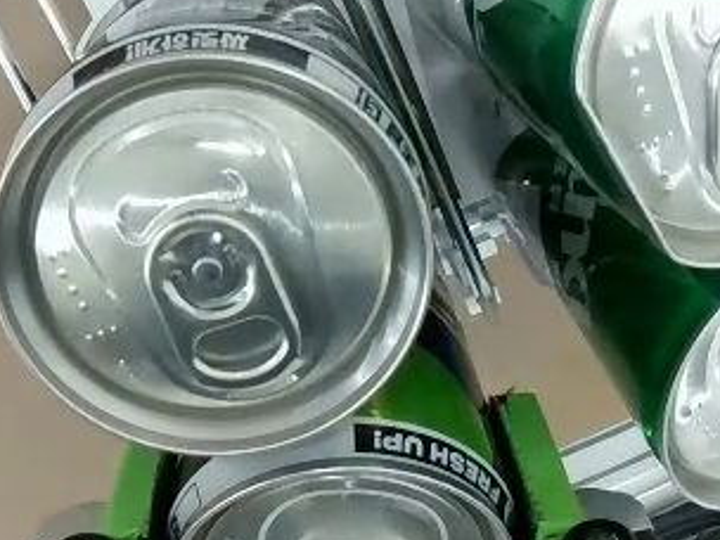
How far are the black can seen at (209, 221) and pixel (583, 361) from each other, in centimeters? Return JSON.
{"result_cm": 22.2}
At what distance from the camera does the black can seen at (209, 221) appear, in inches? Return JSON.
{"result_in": 3.8}
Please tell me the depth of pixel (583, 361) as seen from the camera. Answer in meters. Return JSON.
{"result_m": 0.293}
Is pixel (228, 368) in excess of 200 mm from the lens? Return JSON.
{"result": false}
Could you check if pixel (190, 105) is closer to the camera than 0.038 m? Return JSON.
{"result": false}
